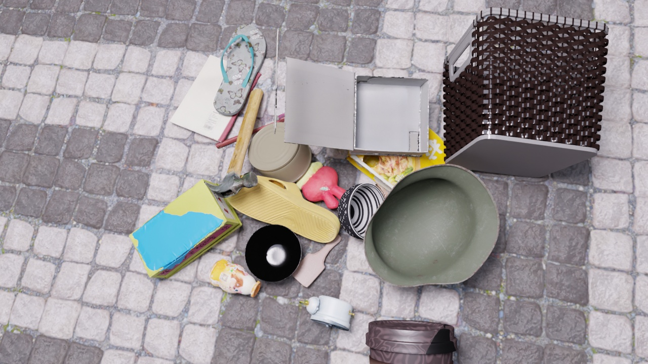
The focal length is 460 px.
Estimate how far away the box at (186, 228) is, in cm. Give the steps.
Edge pixels: (142, 262), (226, 200)
True span parallel to the image plane ~ 23.0 cm
Span in pixels = sqrt((226 - 142)**2 + (262 - 200)**2) = 104 px
Distance = focal length * true span / span in pixels = 460 * 23.0 / 104 = 101.7 cm
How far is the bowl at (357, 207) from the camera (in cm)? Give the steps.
Edge pixels: (373, 184), (347, 233)
True span parallel to the image plane ~ 12.0 cm
Span in pixels = sqrt((373 - 347)**2 + (233 - 184)**2) = 55 px
Distance = focal length * true span / span in pixels = 460 * 12.0 / 55 = 100.4 cm
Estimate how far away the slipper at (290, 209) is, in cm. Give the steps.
Edge pixels: (228, 197), (336, 237)
True span parallel to the image plane ~ 25.3 cm
Span in pixels = sqrt((336 - 228)**2 + (237 - 197)**2) = 115 px
Distance = focal length * true span / span in pixels = 460 * 25.3 / 115 = 101.2 cm
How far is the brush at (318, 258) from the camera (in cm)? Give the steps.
Edge pixels: (338, 235), (298, 282)
True span parallel to the image plane ~ 13.6 cm
Span in pixels = sqrt((338 - 298)**2 + (282 - 235)**2) = 62 px
Distance = focal length * true span / span in pixels = 460 * 13.6 / 62 = 100.9 cm
